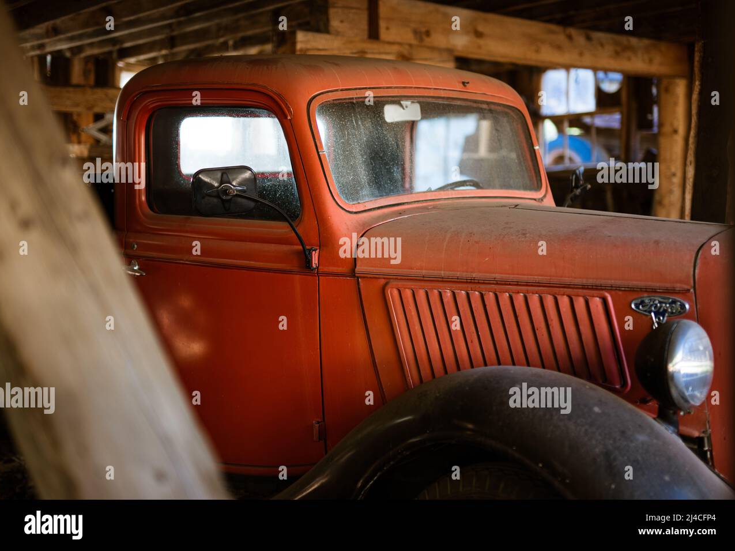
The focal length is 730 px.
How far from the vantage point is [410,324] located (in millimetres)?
2398

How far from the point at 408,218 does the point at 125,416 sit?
1490 mm

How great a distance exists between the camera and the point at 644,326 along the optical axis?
2124 millimetres

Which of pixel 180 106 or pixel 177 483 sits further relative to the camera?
pixel 180 106

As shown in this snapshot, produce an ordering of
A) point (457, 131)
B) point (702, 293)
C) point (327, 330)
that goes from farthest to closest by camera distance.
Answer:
point (457, 131)
point (327, 330)
point (702, 293)

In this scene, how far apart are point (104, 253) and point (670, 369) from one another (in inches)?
54.2

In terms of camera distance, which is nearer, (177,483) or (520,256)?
(177,483)

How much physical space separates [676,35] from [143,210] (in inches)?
246

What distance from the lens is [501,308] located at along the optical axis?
229cm

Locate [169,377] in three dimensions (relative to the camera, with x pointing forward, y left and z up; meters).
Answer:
(1.35, 0.37, -0.19)

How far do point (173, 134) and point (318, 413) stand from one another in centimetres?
121

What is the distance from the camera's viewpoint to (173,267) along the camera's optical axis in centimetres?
276

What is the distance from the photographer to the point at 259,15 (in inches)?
287

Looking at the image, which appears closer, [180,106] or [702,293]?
[702,293]

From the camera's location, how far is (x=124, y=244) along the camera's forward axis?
2892 millimetres

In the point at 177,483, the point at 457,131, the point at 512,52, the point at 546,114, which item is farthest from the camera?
the point at 546,114

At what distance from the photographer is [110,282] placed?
1273 millimetres

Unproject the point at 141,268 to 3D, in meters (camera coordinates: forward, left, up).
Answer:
(2.84, 0.88, 0.03)

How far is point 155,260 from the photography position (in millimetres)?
2800

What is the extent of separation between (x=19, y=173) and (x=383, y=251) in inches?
54.5

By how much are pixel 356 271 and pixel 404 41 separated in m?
3.41

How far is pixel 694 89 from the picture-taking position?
5062mm

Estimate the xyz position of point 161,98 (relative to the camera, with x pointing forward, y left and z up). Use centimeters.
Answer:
(279, 79, 68)
